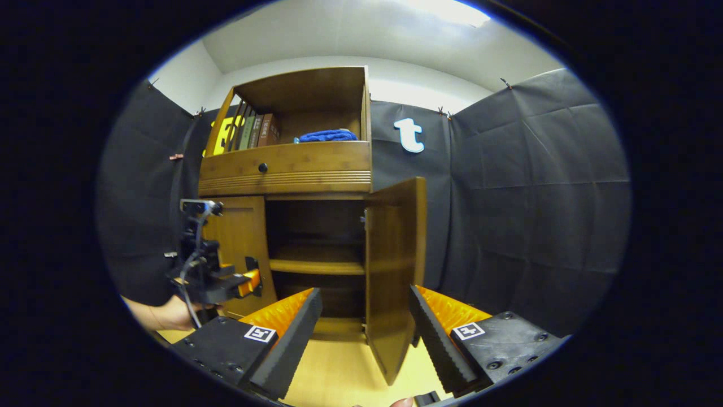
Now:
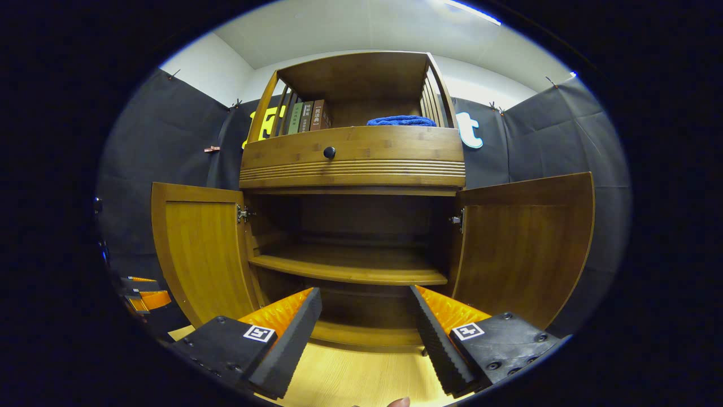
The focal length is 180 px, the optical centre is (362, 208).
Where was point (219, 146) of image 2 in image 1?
[182, 153]
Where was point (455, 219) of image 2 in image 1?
[362, 219]
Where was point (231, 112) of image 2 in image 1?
[195, 120]
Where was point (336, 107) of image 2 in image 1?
[285, 118]
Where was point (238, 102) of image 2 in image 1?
[202, 110]
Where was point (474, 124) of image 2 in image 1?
[417, 129]
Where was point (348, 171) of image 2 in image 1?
[277, 182]
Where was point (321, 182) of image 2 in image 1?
[257, 191]
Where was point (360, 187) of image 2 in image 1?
[286, 195]
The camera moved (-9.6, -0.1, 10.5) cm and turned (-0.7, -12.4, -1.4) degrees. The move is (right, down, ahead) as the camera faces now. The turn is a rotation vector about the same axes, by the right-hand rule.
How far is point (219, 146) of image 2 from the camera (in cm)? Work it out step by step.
Same point in image 1: (182, 153)
Lens distortion: too large to triangulate
Depth by eye ~ 82.9 cm
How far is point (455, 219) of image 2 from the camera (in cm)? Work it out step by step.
Same point in image 1: (362, 219)
Lens distortion: too large to triangulate
Depth by eye ~ 34.4 cm
